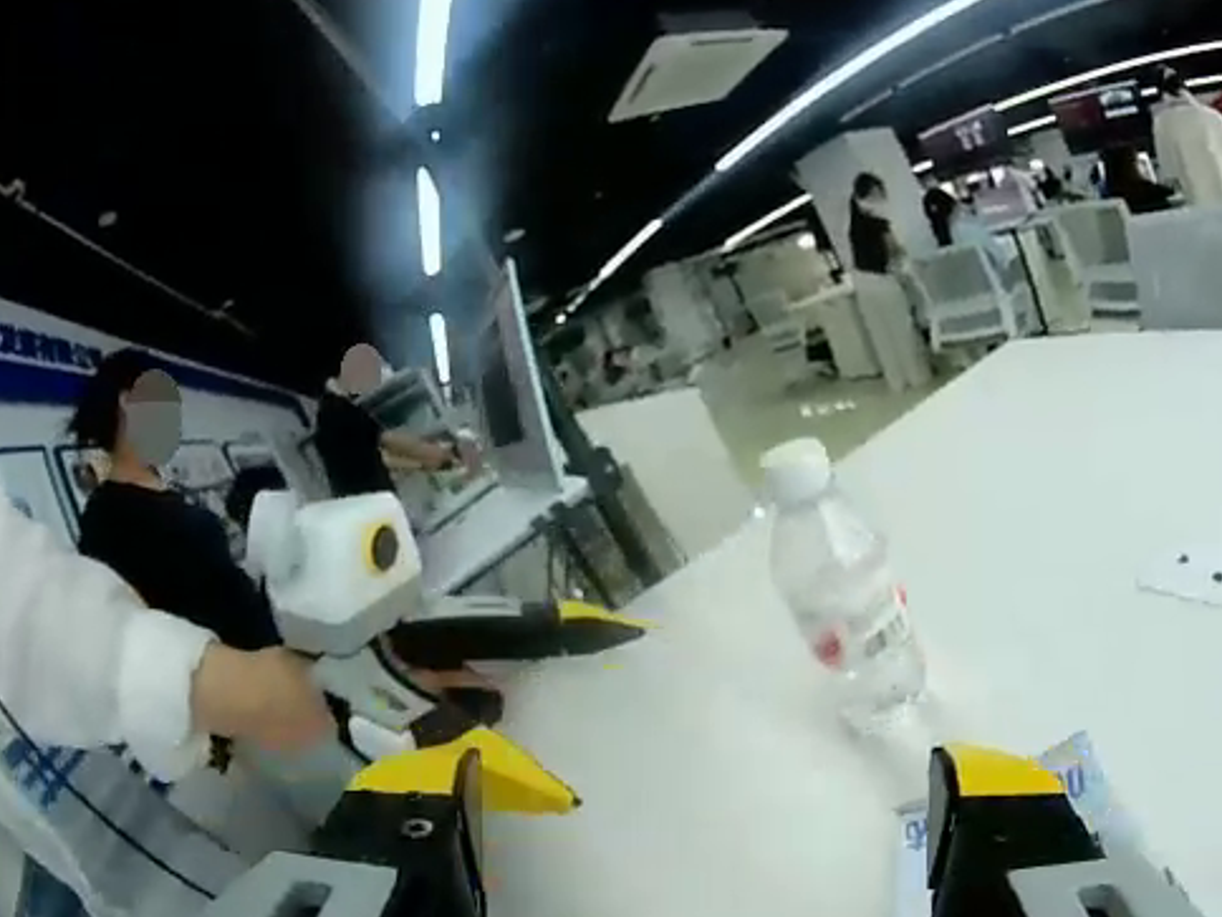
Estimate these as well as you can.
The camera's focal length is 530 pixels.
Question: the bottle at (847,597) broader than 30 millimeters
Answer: yes

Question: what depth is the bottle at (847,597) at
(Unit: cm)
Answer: 24.0 centimeters

